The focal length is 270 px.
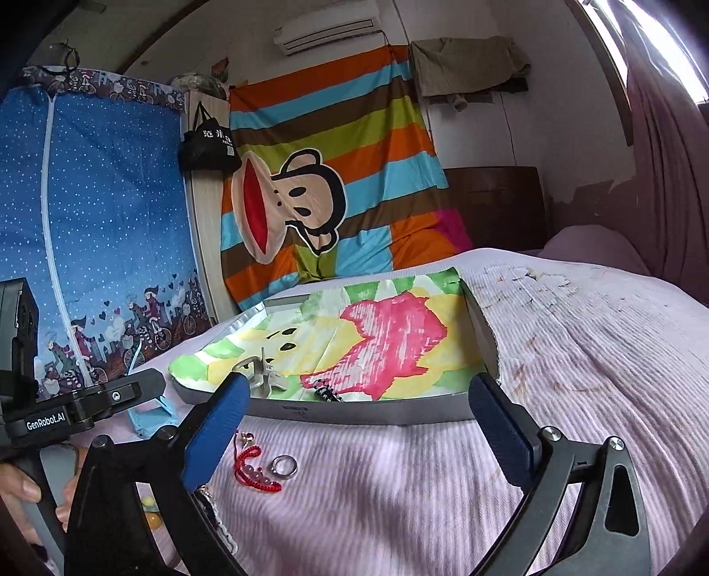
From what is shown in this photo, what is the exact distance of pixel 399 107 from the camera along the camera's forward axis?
4.254 ft

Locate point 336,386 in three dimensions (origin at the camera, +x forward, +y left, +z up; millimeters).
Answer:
(258, 19, -86)

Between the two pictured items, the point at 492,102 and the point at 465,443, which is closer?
the point at 465,443

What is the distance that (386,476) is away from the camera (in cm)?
14.3

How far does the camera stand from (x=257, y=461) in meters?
0.17

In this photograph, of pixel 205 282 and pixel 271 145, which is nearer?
pixel 205 282

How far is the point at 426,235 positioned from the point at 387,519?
1.24 m

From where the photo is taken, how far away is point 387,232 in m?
1.30

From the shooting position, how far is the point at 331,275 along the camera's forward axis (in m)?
1.26

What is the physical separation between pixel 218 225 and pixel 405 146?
3.660 ft

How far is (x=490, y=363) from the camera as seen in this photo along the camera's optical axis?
8.37 inches

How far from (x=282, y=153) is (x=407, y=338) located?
1536 mm

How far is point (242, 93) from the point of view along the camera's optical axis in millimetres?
1330

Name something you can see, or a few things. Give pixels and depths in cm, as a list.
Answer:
- black bag (208, 144): 100.4 cm

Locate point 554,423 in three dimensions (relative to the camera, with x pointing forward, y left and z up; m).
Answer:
(0.134, -0.135, -0.085)

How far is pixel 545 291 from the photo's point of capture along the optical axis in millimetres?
298

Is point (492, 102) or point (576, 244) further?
point (492, 102)

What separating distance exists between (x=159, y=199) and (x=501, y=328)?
125.1 cm
